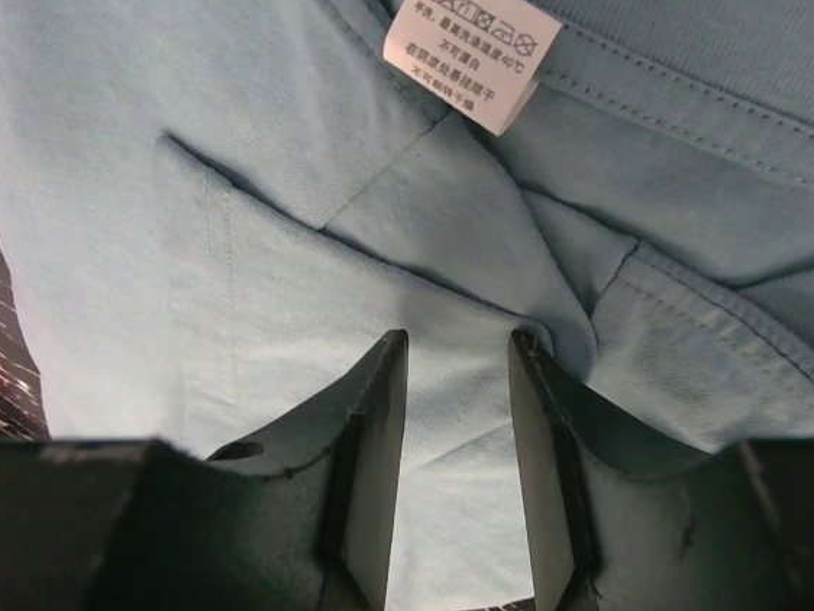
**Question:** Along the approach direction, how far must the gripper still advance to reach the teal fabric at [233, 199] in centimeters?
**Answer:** 3 cm

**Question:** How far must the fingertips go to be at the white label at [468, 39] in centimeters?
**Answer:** 8 cm

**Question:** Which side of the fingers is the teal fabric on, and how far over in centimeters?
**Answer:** left 6 cm

